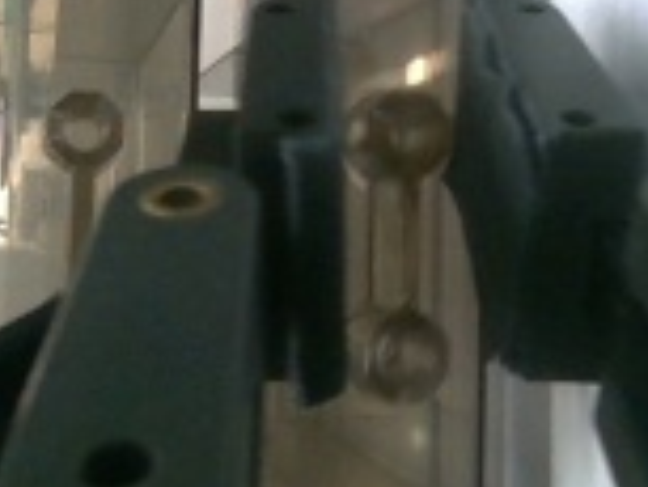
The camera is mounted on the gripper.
From the viewpoint of this photo, the spot at 158,323 is 63 mm away.
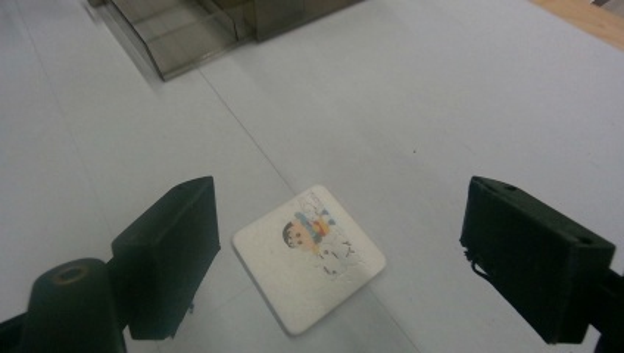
From the viewpoint of this photo, the spot at 264,133 is 203 mm away.
